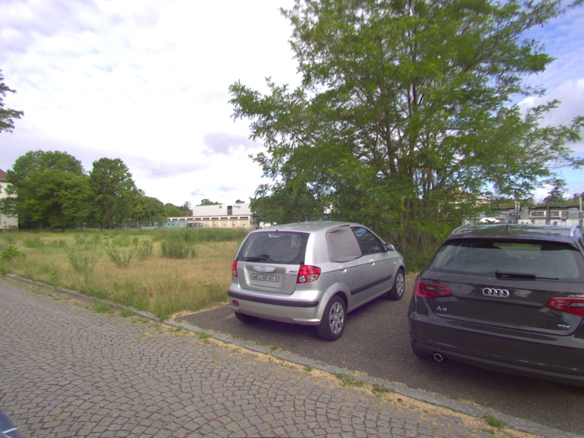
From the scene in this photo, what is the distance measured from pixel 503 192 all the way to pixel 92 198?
189ft

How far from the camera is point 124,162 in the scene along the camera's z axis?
55743mm

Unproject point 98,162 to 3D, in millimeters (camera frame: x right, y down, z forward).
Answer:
(-29632, -8358, 53721)

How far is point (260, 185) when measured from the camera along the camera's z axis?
36.4 feet

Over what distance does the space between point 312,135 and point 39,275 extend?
8.40 metres

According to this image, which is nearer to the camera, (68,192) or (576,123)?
(576,123)

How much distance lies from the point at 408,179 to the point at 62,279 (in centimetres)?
917

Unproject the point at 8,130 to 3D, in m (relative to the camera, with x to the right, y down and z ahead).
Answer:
(-43.02, -13.03, 52.64)

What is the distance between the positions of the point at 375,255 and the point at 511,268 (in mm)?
2660

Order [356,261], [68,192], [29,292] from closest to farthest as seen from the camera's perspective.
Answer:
[356,261], [29,292], [68,192]

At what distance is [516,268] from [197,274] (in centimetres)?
816

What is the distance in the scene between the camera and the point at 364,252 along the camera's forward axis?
18.2 ft

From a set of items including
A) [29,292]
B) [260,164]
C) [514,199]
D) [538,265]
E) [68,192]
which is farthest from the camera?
[68,192]

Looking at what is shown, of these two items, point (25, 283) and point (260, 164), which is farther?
point (260, 164)

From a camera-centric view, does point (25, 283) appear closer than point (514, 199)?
Yes

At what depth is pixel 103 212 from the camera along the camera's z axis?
5543 centimetres

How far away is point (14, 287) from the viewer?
28.5 feet

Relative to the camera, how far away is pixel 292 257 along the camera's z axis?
16.0ft

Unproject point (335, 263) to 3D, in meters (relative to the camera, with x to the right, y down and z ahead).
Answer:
(0.57, 0.56, 4.78)

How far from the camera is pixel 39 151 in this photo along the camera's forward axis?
7625 cm

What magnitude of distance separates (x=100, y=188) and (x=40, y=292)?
53.8m

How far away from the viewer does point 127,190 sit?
54088mm

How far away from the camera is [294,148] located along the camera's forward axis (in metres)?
8.10
